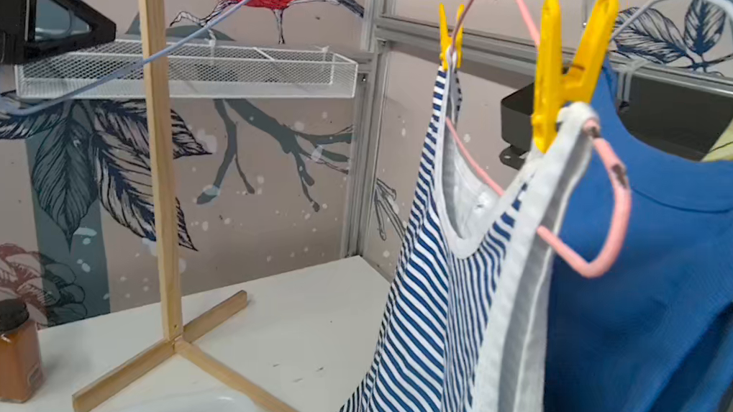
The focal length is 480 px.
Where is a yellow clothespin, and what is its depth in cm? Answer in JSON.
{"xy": [559, 88], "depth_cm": 18.2}
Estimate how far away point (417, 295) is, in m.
0.399
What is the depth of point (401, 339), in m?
0.403
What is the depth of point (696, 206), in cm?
22.2
